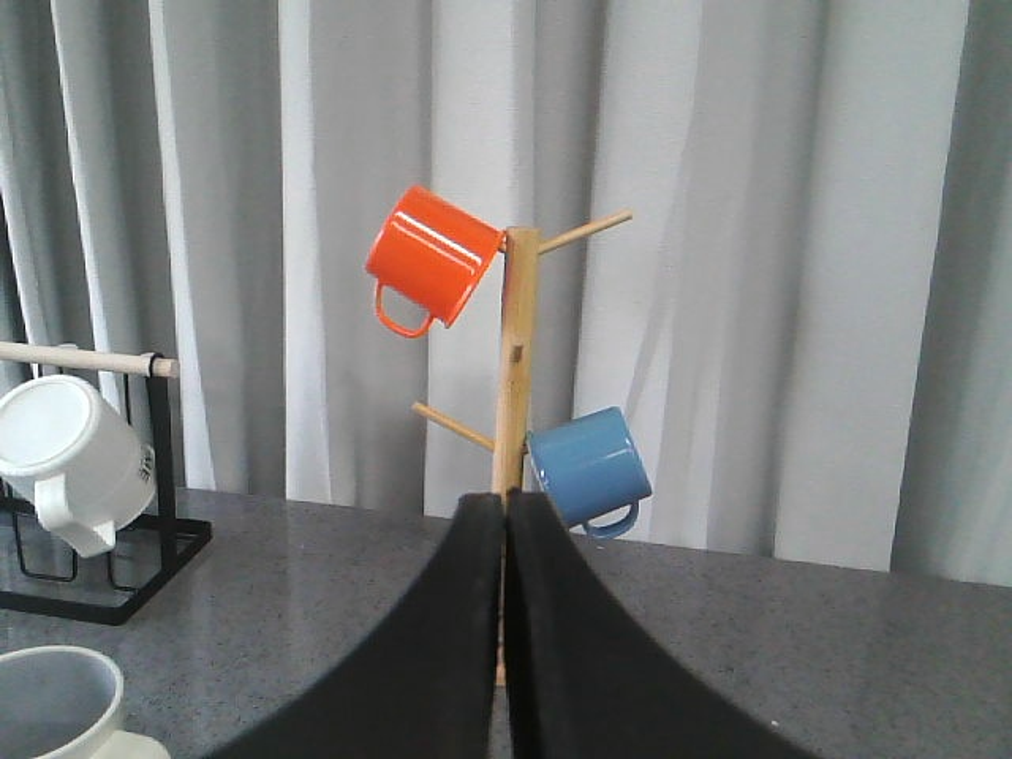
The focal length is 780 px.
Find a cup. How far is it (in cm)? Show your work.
Position in the image: (434, 252)
Opposite edges: (376, 241), (470, 293)
Apparent span = √((470 - 376)² + (293 - 241)²) = 107 px
Physical span ≈ 6.7 cm
Distance = focal length × physical span / apparent span = 780 × 6.7 / 107 = 48.8 cm
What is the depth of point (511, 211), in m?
0.641
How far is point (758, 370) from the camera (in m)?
0.661
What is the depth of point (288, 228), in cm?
67.7
